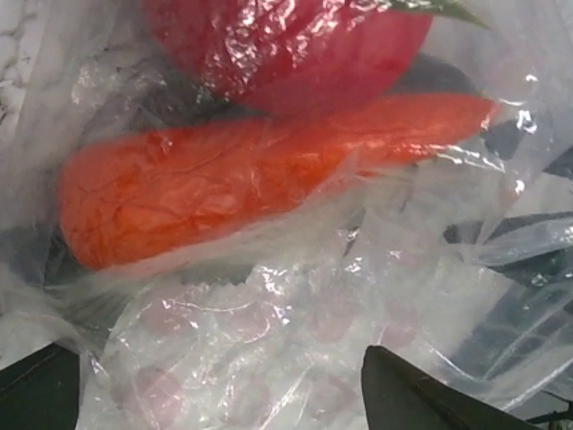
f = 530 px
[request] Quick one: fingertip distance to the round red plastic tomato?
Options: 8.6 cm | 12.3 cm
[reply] 8.6 cm
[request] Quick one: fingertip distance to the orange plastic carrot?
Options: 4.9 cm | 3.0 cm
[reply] 4.9 cm
